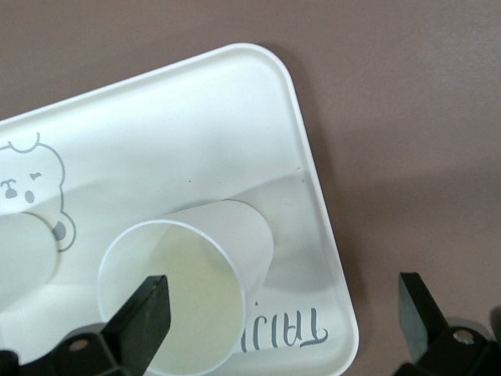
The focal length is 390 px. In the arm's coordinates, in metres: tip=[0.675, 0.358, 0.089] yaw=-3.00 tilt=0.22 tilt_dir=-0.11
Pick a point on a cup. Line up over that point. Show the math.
Cup: at (21, 251)
Going straight down, the gripper lands at: (320, 223)
Offset right in the image ≈ -0.232 m
Offset up in the image ≈ -0.033 m
Image right, in the arm's axes = (cos(yaw), sin(yaw)) = (cos(-3.00), sin(-3.00)) = (-0.990, -0.141)
Image up, in the arm's axes = (-sin(yaw), cos(yaw)) = (0.141, -0.990)
Move = offset right × image right + offset up × image up = -0.232 × (-0.990, -0.141) + (-0.033) × (0.141, -0.990) = (0.225, 0.065) m
Target = tip + move = (0.675, 0.358) + (0.225, 0.065) = (0.900, 0.423) m
Length of the move = √(0.225² + 0.065²) = 0.234 m
Lined up already (within 0.02 m)? 0.234 ≥ 0.02, so no
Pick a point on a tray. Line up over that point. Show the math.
Tray: at (204, 129)
Going straight down, the gripper lands at: (320, 223)
Offset right in the image ≈ -0.077 m
Offset up in the image ≈ 0.061 m
Image right, in the arm's axes = (cos(yaw), sin(yaw)) = (cos(-3.00), sin(-3.00)) = (-0.990, -0.141)
Image up, in the arm's axes = (-sin(yaw), cos(yaw)) = (0.141, -0.990)
Move = offset right × image right + offset up × image up = -0.077 × (-0.990, -0.141) + 0.061 × (0.141, -0.990) = (0.085, -0.050) m
Target = tip + move = (0.675, 0.358) + (0.085, -0.050) = (0.760, 0.308) m
Length of the move = √(0.085² + (-0.050)²) = 0.099 m
Lined up already (within 0.02 m)? 0.099 ≥ 0.02, so no
